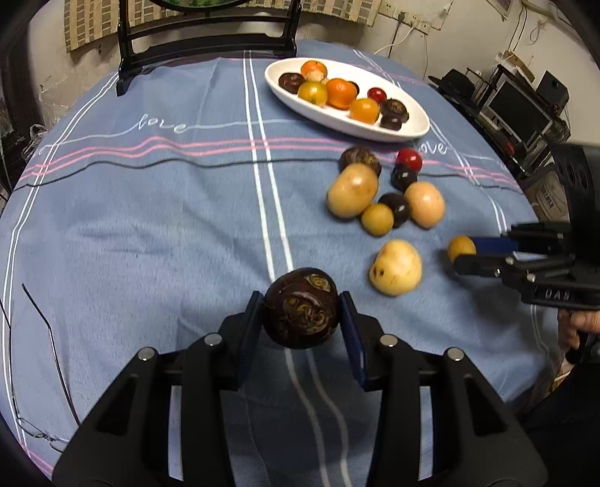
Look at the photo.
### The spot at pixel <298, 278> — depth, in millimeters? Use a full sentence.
From the viewpoint of this photo, the spot at pixel <298, 278> is 113 millimeters away.

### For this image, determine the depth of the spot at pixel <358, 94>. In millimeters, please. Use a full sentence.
The spot at pixel <358, 94> lies at roughly 304 millimeters from the camera.

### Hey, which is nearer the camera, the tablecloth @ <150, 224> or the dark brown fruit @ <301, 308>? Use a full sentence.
Depth-wise, of the tablecloth @ <150, 224> and the dark brown fruit @ <301, 308>, the nearer is the dark brown fruit.

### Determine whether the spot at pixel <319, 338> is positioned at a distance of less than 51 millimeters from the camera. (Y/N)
N.

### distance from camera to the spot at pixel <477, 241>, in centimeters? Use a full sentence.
Relative to the camera, the spot at pixel <477, 241> sits at a depth of 15.8 centimeters.

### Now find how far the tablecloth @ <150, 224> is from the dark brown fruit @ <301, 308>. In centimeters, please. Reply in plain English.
Straight-line distance, the dark brown fruit @ <301, 308> to the tablecloth @ <150, 224>: 12.5 centimeters.

